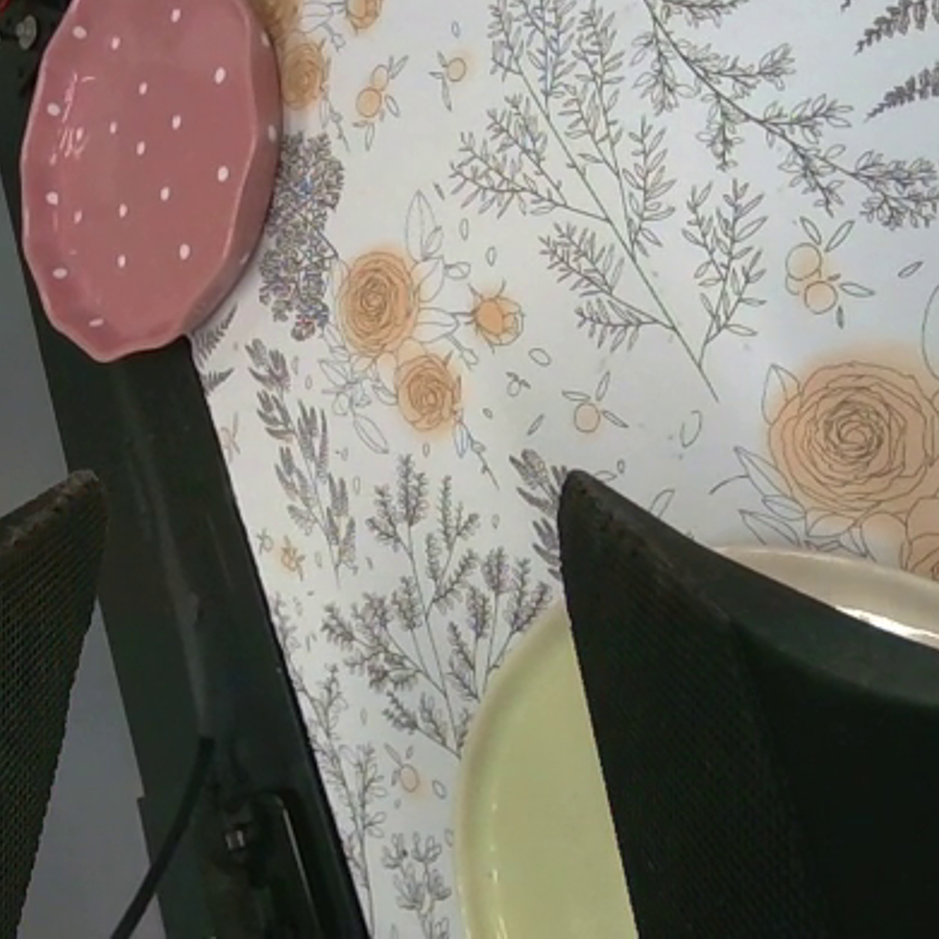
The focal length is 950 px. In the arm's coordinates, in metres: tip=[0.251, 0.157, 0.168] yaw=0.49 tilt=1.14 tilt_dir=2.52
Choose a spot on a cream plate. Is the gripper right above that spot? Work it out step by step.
Cream plate: at (548, 808)
Spot straight below the gripper: (724, 475)
Gap right in the picture ≈ -0.055 m
Gap up in the picture ≈ -0.102 m
Picture right, in the arm's axes = (cos(yaw), sin(yaw)) = (cos(0.49), sin(0.49)) = (0.882, 0.471)
Picture up, in the arm's axes = (-sin(yaw), cos(yaw)) = (-0.471, 0.882)
Move = gap right * picture right + gap up * picture up = -0.055 * (0.882, 0.471) + (-0.102) * (-0.471, 0.882) = (0.000, -0.116) m
New position = tip + move = (0.251, 0.157) + (0.000, -0.116) = (0.251, 0.041) m
Length of the move = sqrt(0.000^2 + (-0.116)^2) = 0.116 m
Lined up (within 0.02 m)? 0.116 >= 0.02, so no
